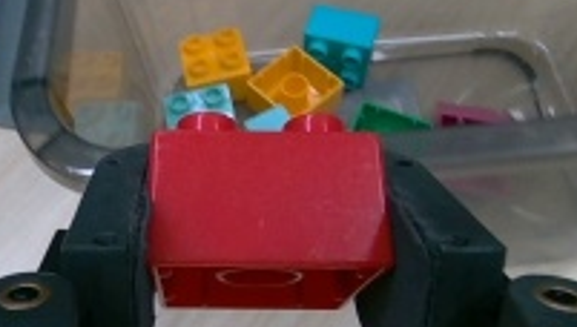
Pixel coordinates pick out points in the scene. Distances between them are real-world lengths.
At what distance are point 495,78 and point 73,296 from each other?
0.957ft

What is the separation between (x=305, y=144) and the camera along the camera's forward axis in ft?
0.318

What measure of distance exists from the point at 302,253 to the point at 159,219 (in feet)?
0.069

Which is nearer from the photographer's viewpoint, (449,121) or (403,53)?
(449,121)

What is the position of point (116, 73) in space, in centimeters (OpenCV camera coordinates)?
(-6.9, -3.6, 24.1)

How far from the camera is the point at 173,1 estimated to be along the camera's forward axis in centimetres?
29.3

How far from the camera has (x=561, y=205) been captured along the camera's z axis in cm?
21.4

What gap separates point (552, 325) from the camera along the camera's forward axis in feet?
0.226

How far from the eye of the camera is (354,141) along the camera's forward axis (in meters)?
0.098

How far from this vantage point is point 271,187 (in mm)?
93

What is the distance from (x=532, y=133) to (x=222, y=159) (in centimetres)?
9.0

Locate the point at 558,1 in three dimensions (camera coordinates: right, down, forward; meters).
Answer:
(0.141, -0.086, 0.353)

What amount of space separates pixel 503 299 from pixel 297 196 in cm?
3.1

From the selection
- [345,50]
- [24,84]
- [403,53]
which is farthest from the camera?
[403,53]

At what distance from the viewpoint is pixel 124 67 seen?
0.843 ft

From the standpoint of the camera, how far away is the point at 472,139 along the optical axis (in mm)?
154

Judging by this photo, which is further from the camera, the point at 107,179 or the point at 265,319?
the point at 265,319
